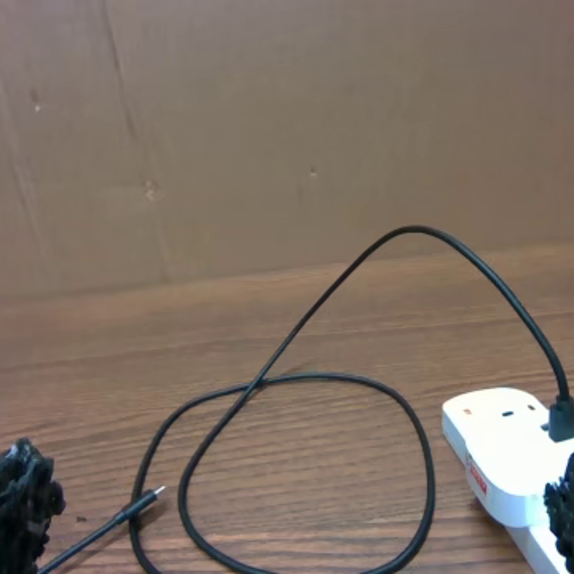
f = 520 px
[INFO] TCP lateral offset to the white adapter: right by 10.0 centimeters
[INFO] the white adapter approach depth from the gripper tips: 12.7 centimeters
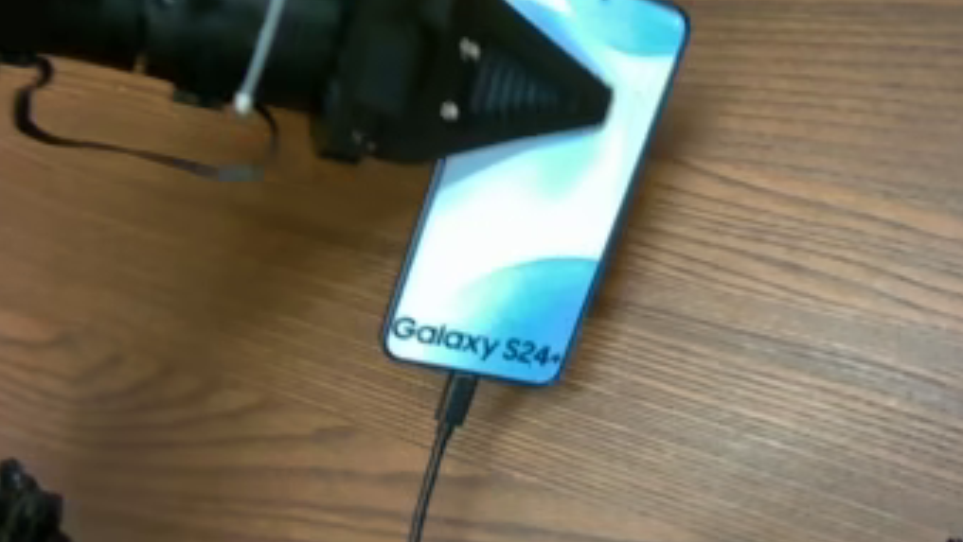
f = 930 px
[INFO] the phone approach depth from the gripper tips: 25.1 centimeters
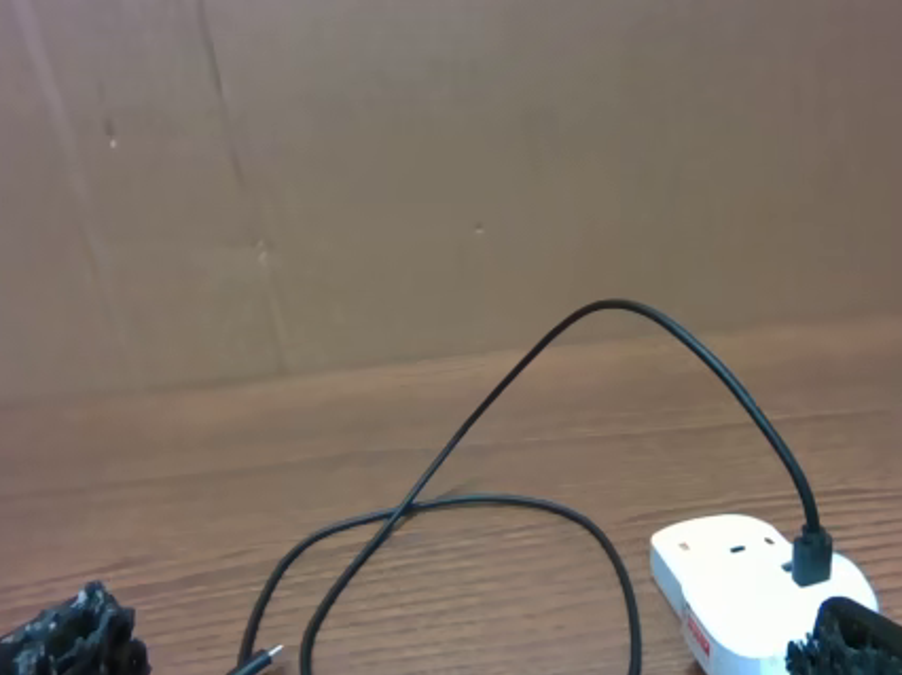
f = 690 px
[INFO] the white adapter approach depth from the gripper tips: 12.7 centimeters
